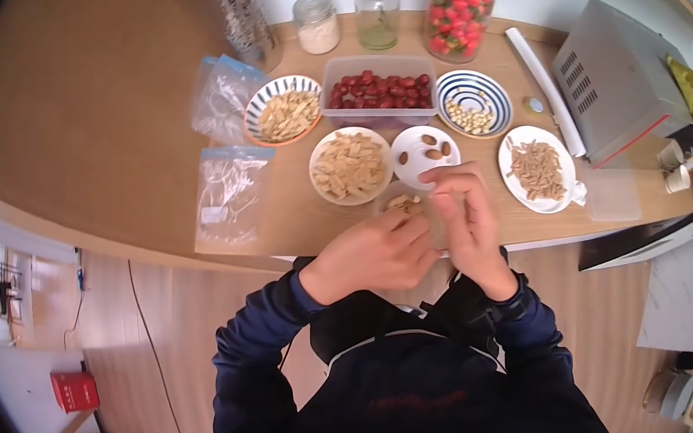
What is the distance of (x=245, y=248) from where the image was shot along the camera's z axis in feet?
1.661

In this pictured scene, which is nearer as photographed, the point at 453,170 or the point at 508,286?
the point at 453,170

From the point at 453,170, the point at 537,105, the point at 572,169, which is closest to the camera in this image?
the point at 453,170

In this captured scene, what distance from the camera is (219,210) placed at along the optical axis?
1.722 feet

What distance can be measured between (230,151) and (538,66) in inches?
29.22

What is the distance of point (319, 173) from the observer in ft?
1.640

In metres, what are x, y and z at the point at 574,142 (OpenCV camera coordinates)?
(0.492, -0.154, 0.423)

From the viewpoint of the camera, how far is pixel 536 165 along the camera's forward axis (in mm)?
438

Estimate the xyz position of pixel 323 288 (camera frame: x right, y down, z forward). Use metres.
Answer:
(-0.026, 0.078, 0.290)

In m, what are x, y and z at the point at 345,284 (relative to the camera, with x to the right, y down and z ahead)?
(-0.001, 0.071, 0.280)

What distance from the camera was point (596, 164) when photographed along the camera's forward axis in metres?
0.399

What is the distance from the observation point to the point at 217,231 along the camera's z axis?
0.507 metres

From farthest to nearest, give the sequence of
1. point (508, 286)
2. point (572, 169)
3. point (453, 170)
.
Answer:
point (572, 169)
point (508, 286)
point (453, 170)

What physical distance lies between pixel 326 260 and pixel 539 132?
1.687 feet

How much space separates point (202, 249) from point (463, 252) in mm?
493

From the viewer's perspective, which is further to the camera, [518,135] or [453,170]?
[518,135]

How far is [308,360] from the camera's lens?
24.37 inches

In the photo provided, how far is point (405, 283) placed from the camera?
250 millimetres

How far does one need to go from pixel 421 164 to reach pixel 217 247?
42.7 cm

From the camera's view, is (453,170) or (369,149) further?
(369,149)

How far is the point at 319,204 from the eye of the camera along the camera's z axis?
0.514 m

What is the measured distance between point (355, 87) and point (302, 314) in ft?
1.516

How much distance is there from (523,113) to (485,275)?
17.09 inches
